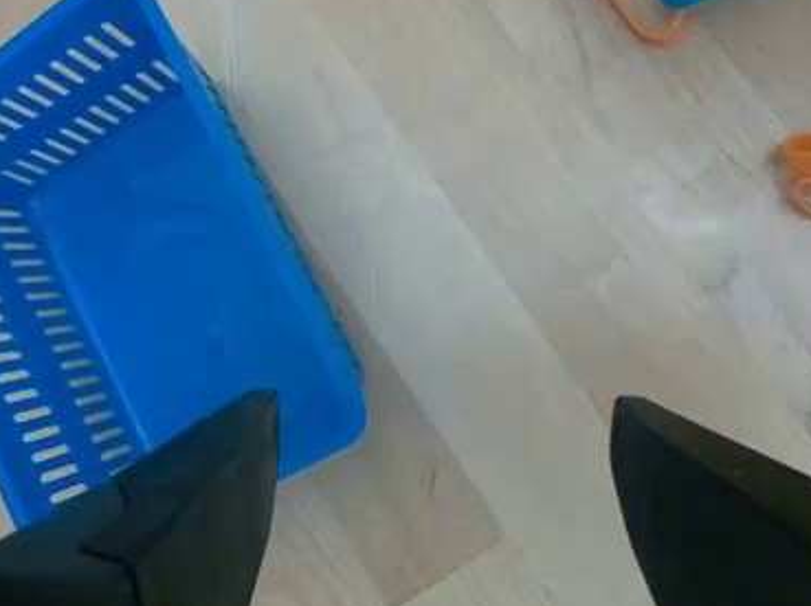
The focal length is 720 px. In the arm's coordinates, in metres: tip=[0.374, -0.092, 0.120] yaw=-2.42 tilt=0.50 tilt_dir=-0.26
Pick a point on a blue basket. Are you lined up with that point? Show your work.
Blue basket: at (97, 317)
Going straight down, the gripper lands at: (530, 375)
Gap right in the picture ≈ -0.158 m
Gap up in the picture ≈ 0.019 m
Picture right, in the arm's axes = (cos(yaw), sin(yaw)) = (cos(-2.42), sin(-2.42)) = (-0.751, -0.661)
Picture up, in the arm's axes = (-sin(yaw), cos(yaw)) = (0.661, -0.751)
Move = gap right · picture right + gap up · picture up = -0.158 · (-0.751, -0.661) + 0.019 · (0.661, -0.751) = (0.131, 0.090) m
Goal = tip + move = (0.374, -0.092) + (0.131, 0.090) = (0.505, -0.002) m
Distance to move = √(0.131² + 0.090²) = 0.159 m
Lined up (within 0.02 m)? 0.159 ≥ 0.02, so no
